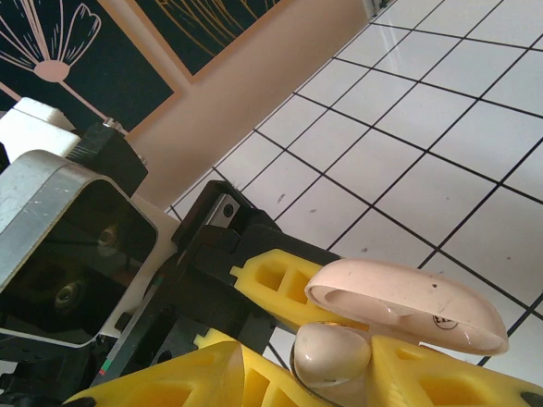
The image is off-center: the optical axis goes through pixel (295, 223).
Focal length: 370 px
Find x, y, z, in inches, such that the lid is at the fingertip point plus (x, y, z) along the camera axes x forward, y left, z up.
[-0.2, -1.1, 0.6]
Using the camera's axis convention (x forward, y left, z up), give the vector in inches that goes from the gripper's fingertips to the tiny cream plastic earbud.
[-0.5, -0.2, 0.2]
